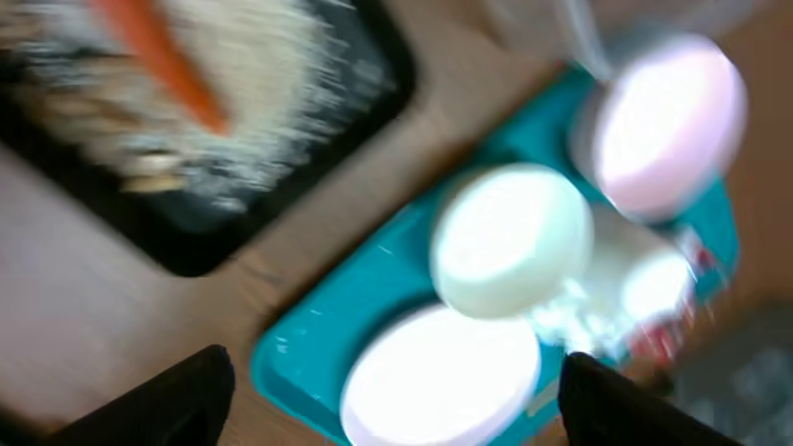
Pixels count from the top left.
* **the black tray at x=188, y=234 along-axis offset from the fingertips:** 15.4 cm
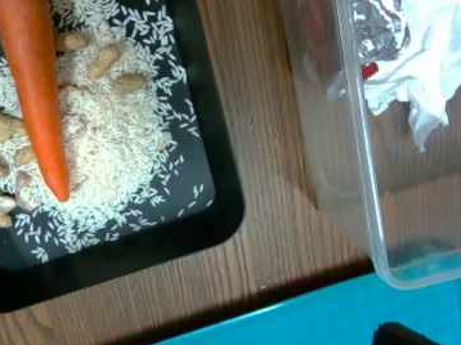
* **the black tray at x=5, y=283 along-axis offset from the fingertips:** 16.1 cm
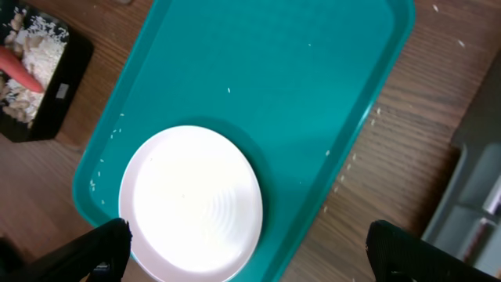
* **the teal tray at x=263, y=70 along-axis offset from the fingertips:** 23.4 cm
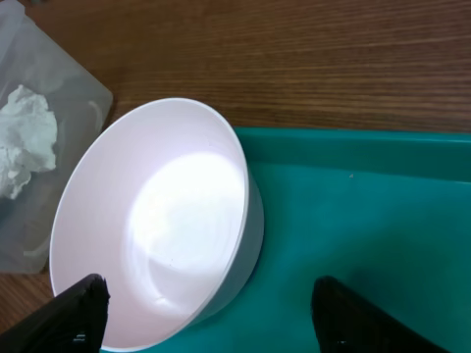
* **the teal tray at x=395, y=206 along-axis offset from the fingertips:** 4.9 cm
